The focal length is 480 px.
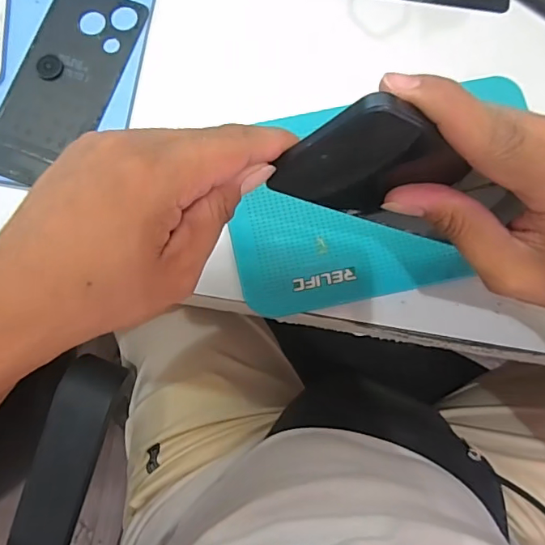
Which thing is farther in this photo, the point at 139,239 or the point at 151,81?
the point at 151,81

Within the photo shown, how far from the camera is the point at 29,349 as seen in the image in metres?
0.19

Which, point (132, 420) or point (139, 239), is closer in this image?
point (139, 239)

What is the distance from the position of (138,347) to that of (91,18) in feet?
1.07

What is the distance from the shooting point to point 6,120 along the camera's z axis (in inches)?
13.01

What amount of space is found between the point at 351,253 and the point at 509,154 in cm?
15.6

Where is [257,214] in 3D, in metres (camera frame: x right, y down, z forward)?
(-0.012, -0.041, 0.338)

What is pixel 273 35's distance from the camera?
372mm

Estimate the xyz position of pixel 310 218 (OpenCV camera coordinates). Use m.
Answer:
(0.025, -0.039, 0.342)

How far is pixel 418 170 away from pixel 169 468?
368 millimetres

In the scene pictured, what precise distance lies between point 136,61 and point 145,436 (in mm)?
349

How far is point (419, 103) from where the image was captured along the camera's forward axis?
18.9 cm

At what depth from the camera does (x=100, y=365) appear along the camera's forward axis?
1.466 feet

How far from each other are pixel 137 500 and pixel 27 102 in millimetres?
358

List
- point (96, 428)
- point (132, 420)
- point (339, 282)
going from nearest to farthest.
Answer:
1. point (339, 282)
2. point (96, 428)
3. point (132, 420)

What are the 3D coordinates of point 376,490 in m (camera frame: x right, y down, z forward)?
(0.065, 0.139, 0.323)

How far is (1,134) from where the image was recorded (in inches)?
12.97

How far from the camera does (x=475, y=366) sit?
0.67m

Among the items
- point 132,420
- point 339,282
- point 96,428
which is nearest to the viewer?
point 339,282

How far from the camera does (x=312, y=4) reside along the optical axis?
1.225 ft

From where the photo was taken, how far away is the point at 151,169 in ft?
0.57

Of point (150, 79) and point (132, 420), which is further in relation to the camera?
point (132, 420)

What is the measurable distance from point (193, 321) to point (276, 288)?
0.692ft
